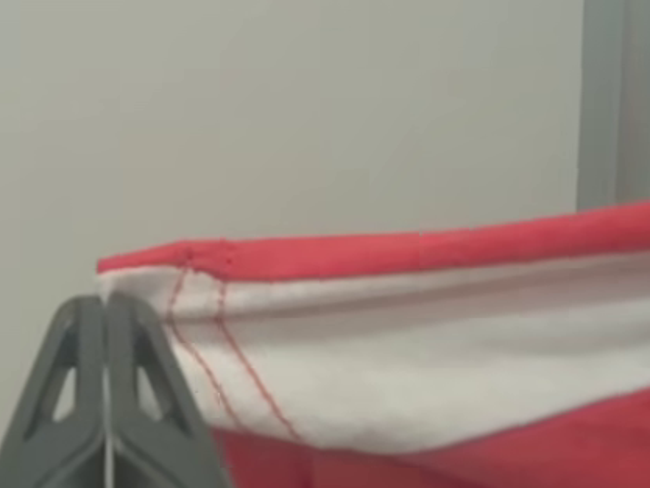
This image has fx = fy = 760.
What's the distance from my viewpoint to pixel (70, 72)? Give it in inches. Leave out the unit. 11.4
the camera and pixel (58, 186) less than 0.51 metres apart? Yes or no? Yes
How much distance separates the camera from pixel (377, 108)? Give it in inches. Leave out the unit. 14.6
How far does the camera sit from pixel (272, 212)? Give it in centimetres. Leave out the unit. 35.2
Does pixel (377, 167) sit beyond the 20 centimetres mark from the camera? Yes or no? Yes
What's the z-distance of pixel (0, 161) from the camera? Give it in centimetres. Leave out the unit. 28.2
